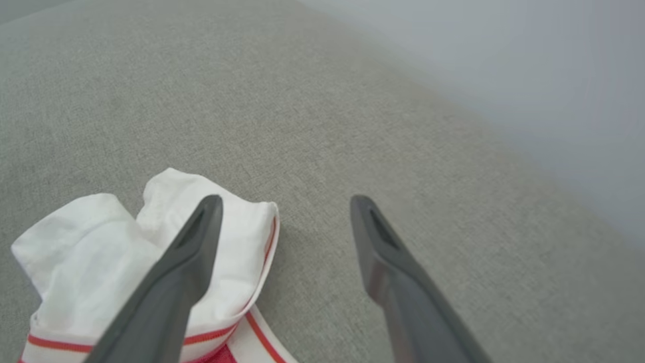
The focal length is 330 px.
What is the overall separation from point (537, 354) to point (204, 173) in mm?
227

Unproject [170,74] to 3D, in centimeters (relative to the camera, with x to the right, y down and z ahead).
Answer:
(-14.6, -10.4, 29.8)

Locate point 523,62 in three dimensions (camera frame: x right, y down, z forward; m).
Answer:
(0.239, -0.142, 0.414)

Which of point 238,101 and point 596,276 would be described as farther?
point 238,101

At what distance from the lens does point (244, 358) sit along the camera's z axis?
0.521ft

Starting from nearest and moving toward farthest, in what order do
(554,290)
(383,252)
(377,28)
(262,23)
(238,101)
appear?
(383,252) → (554,290) → (238,101) → (262,23) → (377,28)

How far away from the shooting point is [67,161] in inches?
8.88

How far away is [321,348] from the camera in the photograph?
16.7 cm

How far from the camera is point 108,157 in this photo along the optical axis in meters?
0.23

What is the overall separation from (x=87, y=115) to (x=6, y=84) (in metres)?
0.12

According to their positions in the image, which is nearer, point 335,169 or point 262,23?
point 335,169

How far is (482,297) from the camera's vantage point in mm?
197

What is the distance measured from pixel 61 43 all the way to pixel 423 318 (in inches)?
17.55

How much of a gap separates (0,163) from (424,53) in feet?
1.75

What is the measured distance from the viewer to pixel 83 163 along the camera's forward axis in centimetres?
22.5

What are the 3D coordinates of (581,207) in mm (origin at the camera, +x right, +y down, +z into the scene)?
(194, 20, 262)

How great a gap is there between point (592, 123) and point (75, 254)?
49.2 centimetres

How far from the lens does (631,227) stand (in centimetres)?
39.6

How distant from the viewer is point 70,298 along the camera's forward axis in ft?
0.44

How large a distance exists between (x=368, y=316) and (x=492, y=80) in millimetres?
394

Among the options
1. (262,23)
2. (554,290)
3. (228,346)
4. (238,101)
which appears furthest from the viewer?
(262,23)

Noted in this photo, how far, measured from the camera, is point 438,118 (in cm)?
30.8

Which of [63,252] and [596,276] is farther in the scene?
[596,276]
